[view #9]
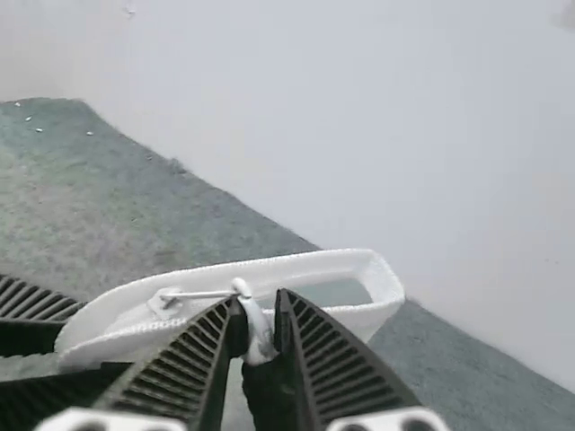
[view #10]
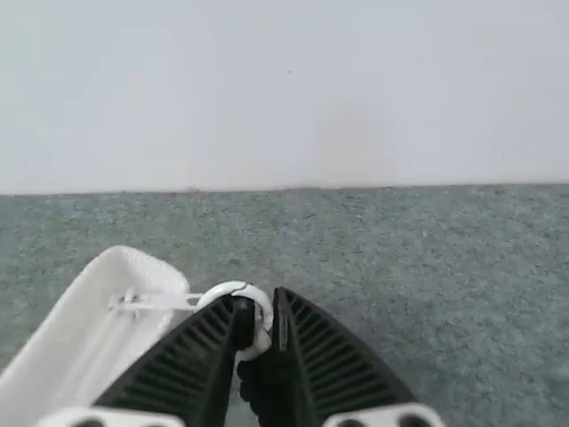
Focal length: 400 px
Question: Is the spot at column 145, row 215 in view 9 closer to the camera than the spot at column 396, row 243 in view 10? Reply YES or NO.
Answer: NO

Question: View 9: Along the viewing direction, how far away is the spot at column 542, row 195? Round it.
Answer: about 40 cm

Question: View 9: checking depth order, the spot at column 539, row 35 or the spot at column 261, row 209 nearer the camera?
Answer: the spot at column 539, row 35

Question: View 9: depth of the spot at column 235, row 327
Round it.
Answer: about 12 cm

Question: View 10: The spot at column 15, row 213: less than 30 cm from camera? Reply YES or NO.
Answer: NO

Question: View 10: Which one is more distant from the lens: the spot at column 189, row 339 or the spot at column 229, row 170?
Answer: the spot at column 229, row 170

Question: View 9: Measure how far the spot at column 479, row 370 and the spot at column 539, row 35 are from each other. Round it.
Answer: about 34 cm

